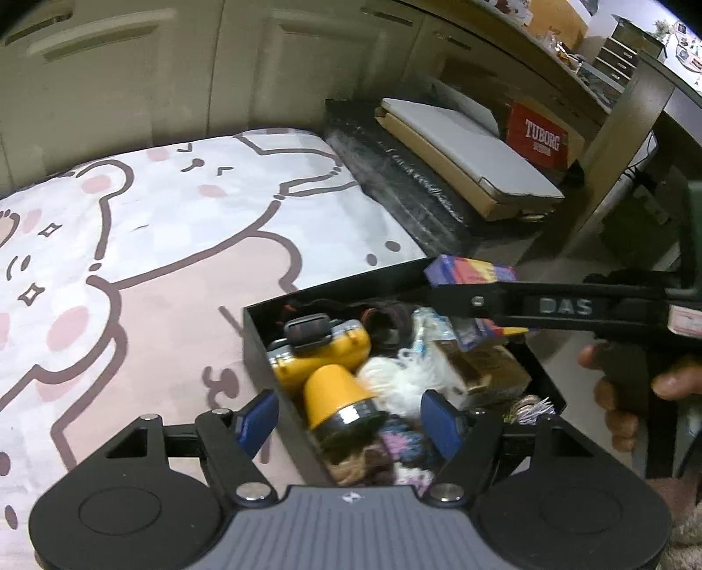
the spot at pixel (392,354) camera depth = 10in
the spot at pixel (616,192) camera depth = 44in
the spot at pixel (563,445) camera depth = 3in
the spot at pixel (525,520) camera depth = 2in
the spot at pixel (339,268) camera depth = 13in
